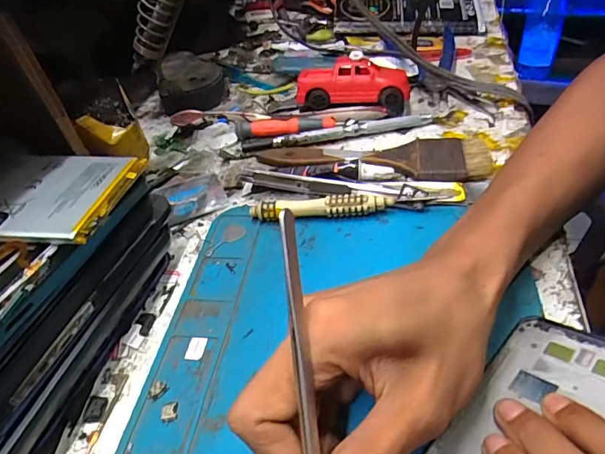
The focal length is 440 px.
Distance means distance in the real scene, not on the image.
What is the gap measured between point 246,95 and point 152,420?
31.0 centimetres

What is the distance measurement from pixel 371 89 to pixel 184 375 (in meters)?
0.26

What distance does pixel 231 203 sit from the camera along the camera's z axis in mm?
320

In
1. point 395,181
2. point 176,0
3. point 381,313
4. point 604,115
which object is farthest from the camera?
point 176,0

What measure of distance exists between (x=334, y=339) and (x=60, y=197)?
14.5cm

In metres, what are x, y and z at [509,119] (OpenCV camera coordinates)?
(0.171, -0.089, 0.348)

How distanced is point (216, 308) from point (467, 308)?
0.464 feet

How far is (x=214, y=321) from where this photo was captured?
0.25m

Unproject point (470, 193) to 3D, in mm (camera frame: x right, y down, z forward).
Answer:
(115, -23, 290)

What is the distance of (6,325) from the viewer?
175 mm

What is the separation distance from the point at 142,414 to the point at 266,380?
0.10 m

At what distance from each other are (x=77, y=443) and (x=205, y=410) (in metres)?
0.06

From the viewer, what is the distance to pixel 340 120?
36.5 cm

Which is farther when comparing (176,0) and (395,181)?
(176,0)

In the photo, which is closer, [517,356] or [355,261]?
[517,356]

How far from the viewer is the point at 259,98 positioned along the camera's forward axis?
0.43m

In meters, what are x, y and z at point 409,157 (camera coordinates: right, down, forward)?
(0.079, -0.051, 0.316)

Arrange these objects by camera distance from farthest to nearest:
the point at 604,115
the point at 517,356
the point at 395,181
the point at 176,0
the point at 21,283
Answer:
the point at 176,0
the point at 395,181
the point at 604,115
the point at 517,356
the point at 21,283

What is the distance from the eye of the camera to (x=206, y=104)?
417 mm

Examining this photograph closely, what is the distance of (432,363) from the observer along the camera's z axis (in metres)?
0.16

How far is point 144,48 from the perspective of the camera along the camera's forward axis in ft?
1.21

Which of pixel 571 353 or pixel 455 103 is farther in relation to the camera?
pixel 455 103

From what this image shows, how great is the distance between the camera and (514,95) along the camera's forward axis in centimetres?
36.6
